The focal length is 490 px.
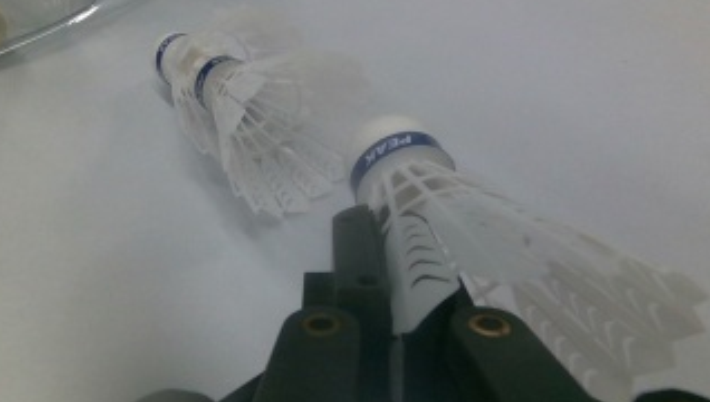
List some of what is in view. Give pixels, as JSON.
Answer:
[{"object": "shuttlecock", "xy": [483, 226]}]

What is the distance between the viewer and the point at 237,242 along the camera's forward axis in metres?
0.183

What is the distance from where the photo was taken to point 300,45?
0.824 ft

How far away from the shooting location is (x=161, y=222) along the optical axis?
0.190 meters

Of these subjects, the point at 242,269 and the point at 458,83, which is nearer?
the point at 242,269

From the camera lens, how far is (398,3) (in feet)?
0.873

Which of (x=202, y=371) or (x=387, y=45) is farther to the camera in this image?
(x=387, y=45)

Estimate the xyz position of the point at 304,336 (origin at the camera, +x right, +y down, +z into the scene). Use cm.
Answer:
(-0.7, 1.9, 6.8)

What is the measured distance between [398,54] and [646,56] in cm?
11.3

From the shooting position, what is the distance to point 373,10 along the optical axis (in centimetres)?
26.4

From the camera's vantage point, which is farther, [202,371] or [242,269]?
[242,269]

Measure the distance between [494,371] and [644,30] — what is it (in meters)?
0.241

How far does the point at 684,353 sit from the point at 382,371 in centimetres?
12.0

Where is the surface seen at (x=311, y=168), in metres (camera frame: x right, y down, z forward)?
(-0.018, -0.013, 0.202)

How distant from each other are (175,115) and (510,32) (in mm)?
168

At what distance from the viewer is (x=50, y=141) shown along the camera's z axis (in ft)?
0.719

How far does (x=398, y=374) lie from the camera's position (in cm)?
7.7

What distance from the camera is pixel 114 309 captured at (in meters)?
0.167
